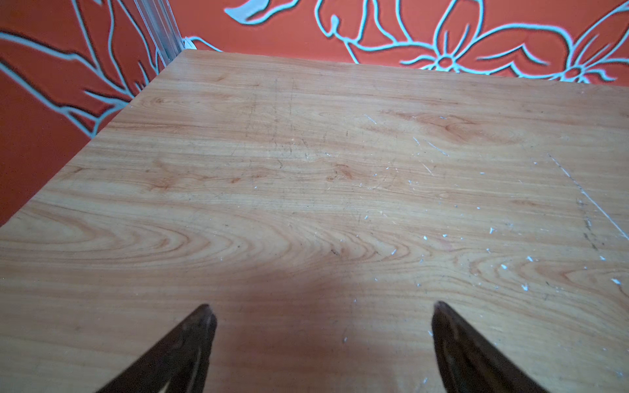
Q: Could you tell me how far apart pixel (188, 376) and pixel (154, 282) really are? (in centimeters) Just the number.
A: 12.1
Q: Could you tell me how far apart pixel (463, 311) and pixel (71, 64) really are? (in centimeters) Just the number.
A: 48.2
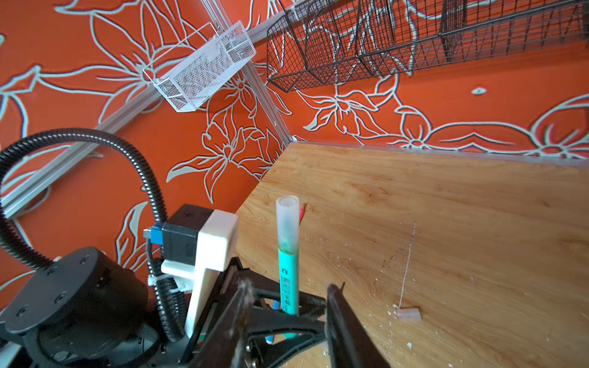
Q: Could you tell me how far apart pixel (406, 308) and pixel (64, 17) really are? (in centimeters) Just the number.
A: 87.3
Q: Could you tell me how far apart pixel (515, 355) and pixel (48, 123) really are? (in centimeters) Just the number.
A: 90.3
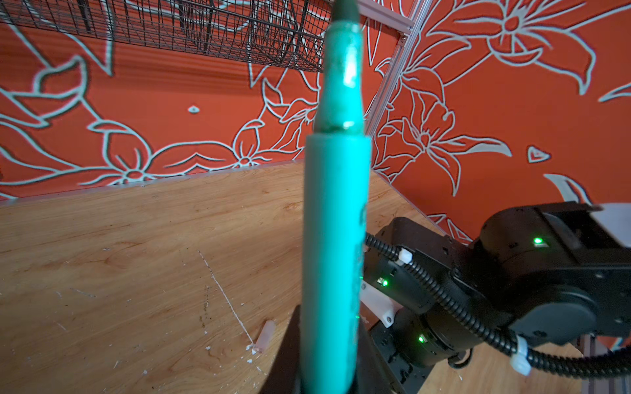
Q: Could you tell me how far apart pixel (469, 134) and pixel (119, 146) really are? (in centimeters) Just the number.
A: 80.9
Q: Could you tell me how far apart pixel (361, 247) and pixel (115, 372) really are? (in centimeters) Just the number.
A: 35.4
